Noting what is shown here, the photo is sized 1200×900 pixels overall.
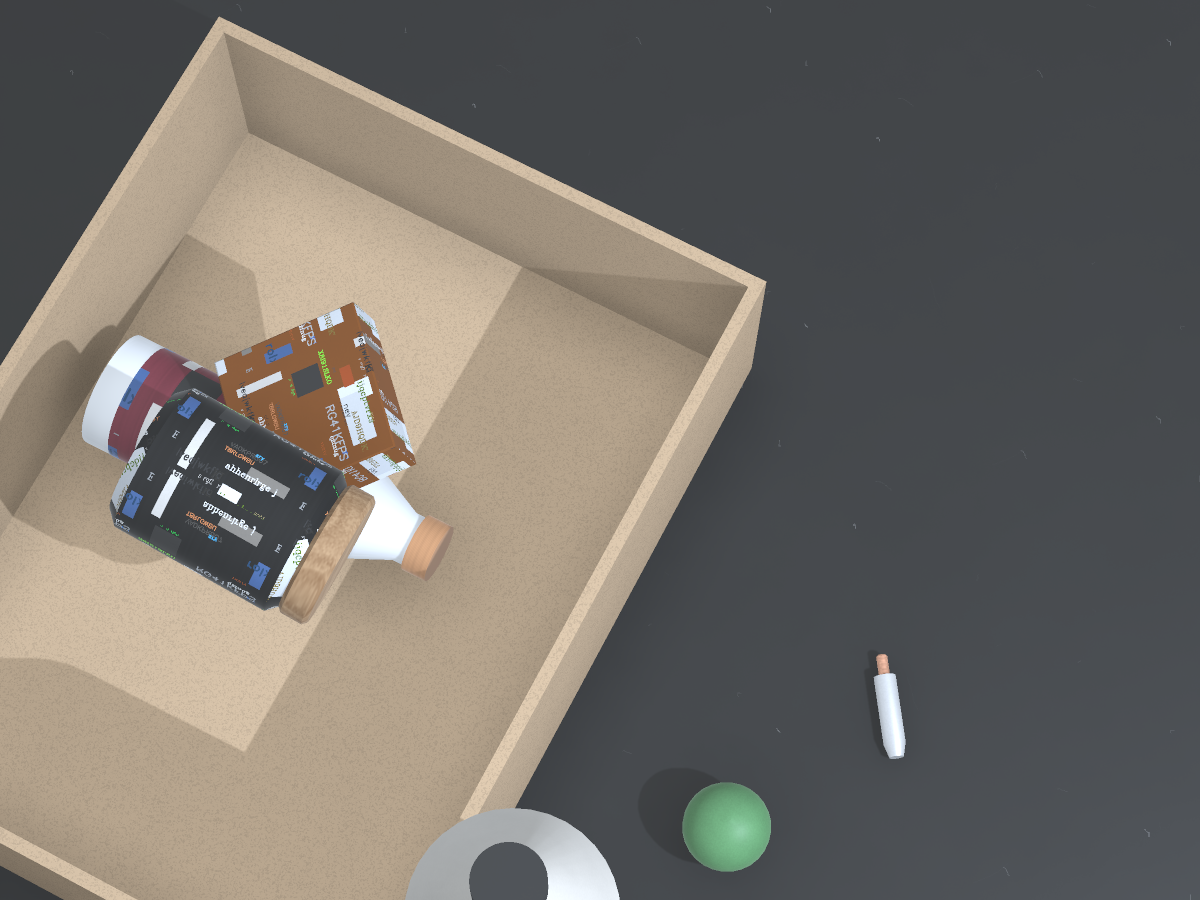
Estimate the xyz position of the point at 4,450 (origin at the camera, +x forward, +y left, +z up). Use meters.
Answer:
(1.421, 0.288, 0.000)

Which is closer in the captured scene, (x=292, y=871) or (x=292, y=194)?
(x=292, y=871)

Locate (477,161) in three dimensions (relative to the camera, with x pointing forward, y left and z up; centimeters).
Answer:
(142.4, 5.9, 14.0)

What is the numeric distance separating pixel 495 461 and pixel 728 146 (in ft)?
0.702

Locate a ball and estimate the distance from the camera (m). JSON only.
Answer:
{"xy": [726, 827], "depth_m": 1.393}

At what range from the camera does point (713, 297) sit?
1431 millimetres

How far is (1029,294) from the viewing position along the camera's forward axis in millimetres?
1526

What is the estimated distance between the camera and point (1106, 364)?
1514 millimetres

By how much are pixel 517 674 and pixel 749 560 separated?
13.1 cm

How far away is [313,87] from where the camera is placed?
4.735 feet

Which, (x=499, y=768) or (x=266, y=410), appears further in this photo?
(x=266, y=410)

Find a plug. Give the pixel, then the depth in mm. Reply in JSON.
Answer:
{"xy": [889, 709], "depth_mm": 1444}

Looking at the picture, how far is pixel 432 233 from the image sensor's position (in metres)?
1.530

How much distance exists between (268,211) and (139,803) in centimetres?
31.8

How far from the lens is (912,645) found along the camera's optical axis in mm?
1466

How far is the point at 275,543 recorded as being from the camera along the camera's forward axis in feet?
4.338

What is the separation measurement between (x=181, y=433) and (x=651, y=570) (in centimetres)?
27.1

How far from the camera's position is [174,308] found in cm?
151.6

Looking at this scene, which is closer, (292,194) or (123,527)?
(123,527)
